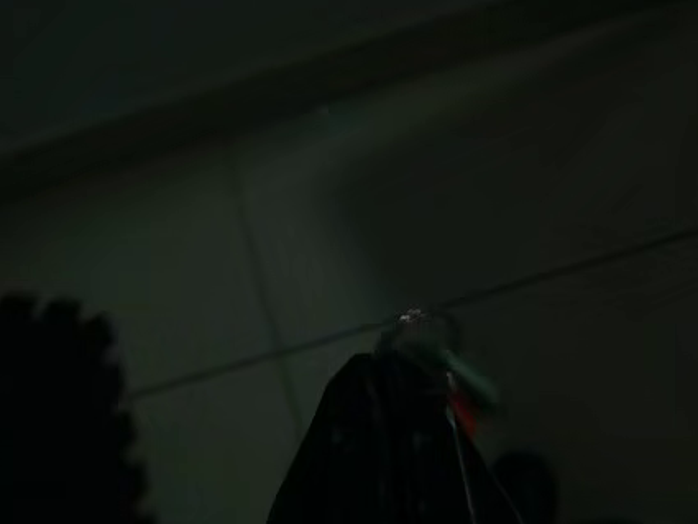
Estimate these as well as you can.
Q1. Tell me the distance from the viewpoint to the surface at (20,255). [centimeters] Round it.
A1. It's about 76 cm away.

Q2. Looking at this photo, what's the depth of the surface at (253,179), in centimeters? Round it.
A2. Maybe 76 cm.

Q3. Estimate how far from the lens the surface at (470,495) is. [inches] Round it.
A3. 3 in, roughly.

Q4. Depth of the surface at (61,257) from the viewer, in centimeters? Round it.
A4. Roughly 76 cm.

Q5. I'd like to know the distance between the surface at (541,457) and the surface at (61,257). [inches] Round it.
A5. I get 22 in.

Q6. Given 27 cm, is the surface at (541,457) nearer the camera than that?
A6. no

